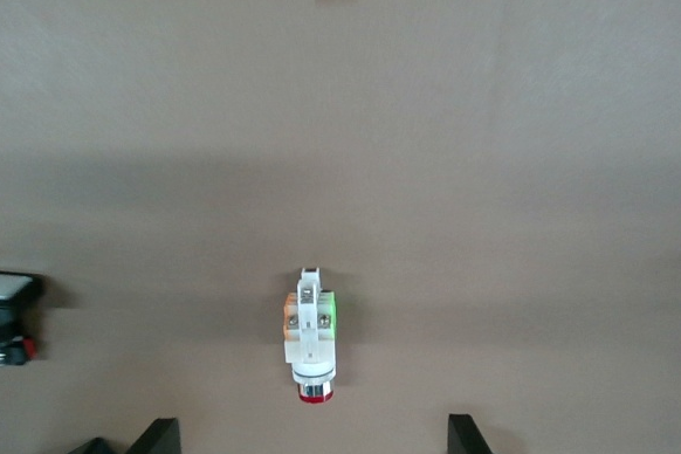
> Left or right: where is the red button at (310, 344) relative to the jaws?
left
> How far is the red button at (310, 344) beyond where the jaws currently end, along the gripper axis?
10.6 centimeters
